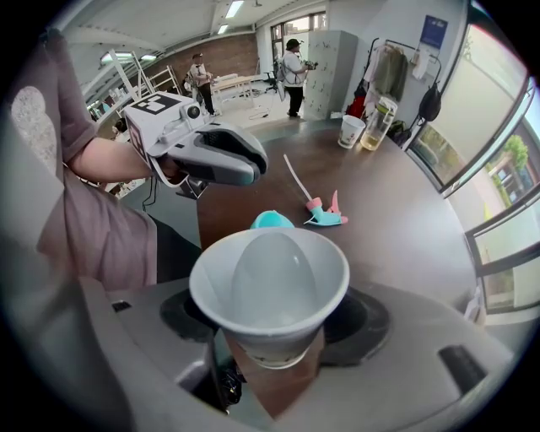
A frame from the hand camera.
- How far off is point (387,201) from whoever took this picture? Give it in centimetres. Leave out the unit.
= 26.8
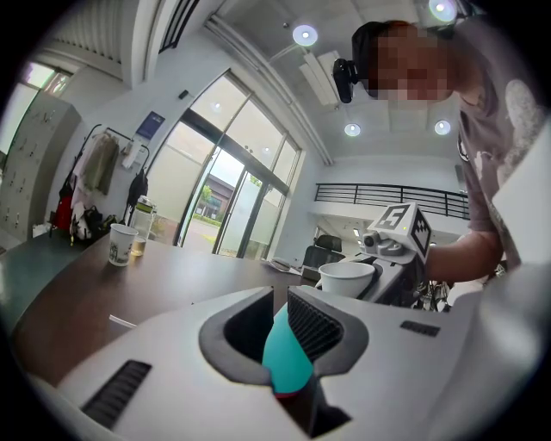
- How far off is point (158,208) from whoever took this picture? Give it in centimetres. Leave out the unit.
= 185.0
